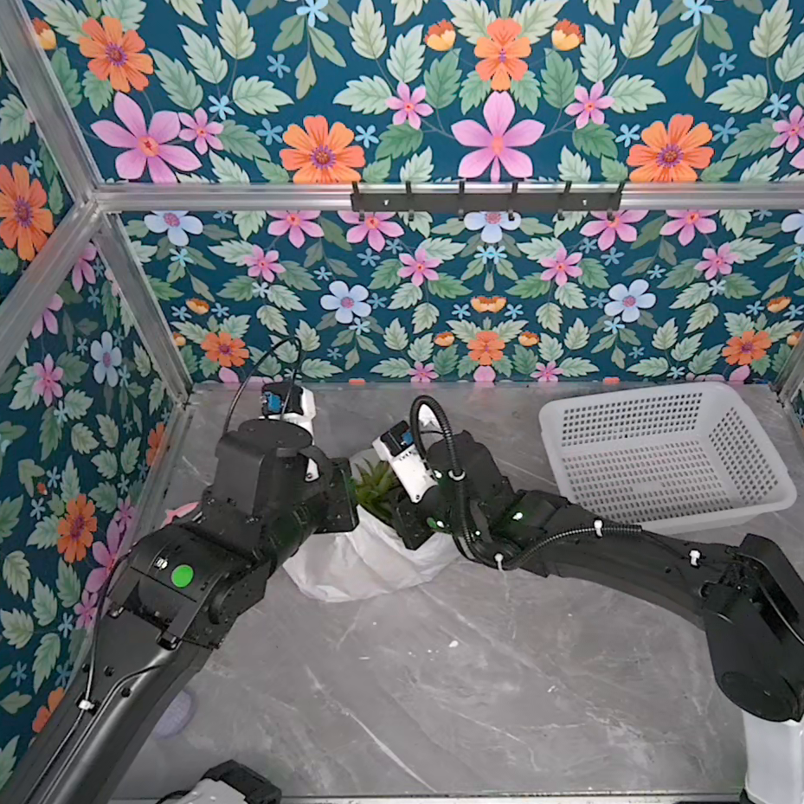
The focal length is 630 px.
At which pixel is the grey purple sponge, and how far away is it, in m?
(176, 716), 0.816 m
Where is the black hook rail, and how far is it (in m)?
(569, 200), 0.931 m
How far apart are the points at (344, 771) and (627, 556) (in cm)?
49.3
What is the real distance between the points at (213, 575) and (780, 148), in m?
0.945
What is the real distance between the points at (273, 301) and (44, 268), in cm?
35.8
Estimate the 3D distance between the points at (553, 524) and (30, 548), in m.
0.709
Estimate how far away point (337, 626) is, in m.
0.925
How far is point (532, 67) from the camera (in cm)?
82.5
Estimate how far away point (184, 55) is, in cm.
81.1
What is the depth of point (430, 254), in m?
1.049
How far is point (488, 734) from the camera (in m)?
0.833
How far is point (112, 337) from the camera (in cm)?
104.6
